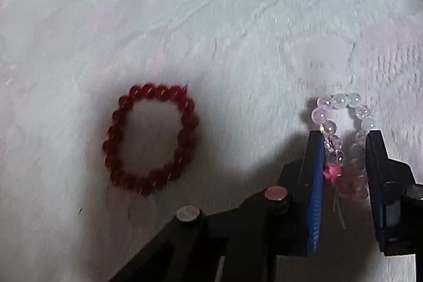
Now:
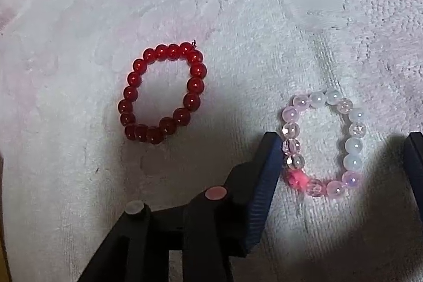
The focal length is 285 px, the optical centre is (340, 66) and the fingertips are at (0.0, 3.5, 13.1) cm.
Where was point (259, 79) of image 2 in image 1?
[256, 137]
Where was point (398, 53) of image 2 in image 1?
[403, 118]
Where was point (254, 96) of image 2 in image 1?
[251, 154]
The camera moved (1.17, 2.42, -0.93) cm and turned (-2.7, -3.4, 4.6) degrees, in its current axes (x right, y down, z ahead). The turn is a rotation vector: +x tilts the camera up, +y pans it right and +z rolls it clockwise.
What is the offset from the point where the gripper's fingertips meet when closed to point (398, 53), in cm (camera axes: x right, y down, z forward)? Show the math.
Same point in image 1: (403, 118)
Lens distortion: small
Corrected for the turn = (403, 118) rotated by (2.7, 3.4, -4.6) degrees = (424, 99)
Disparity in y = 99 − 53 = 46 px
Pixels from centre = 99 − 66 = 33 px
Depth = (focal length × move down − pixels from centre × move ahead) ÷ disparity = (285 × 2.42 − 33 × (-0.93)) ÷ 46 = (689.7 − (-30.69)) ÷ 46 = 720.39 ÷ 46 = 15.7 cm
Right of the camera = (x − centre x) × depth ÷ focal length = (398 − 340) × 15.7 ÷ 285 = 3.2 cm
Down from the camera = (y − centre y) × depth ÷ focal length = (53 − 66) × 15.7 ÷ 285 = -0.7 cm
From the fingertips = (right, down, depth) − fingertips = (3.2, -0.7, 15.7) − (0.0, 3.5, 13.1) = (3.2, -4.2, 2.6) cm
Is that point where the fingertips would close? no
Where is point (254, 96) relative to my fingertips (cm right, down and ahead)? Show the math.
Same point in image 1: (251, 154)
Lens distortion: too large to triangulate
Depth ≈ 13.5 cm
Right of the camera = (x − centre x) × depth ÷ focal length = (254 − 340) × 13.5 ÷ 285 = -4.1 cm
Down from the camera = (y − centre y) × depth ÷ focal length = (96 − 66) × 13.5 ÷ 285 = 1.4 cm
From the fingertips = (right, down, depth) − fingertips = (-4.1, 1.4, 13.5) − (0.0, 3.5, 13.1) = (-4.1, -2.1, 0.4) cm
Is that point where the fingertips would close? maybe
